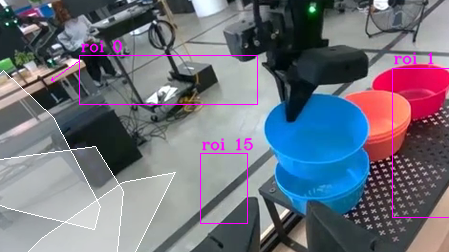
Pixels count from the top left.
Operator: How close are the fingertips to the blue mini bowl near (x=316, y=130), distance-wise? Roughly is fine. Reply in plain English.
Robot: Around 32 centimetres, I'd say.
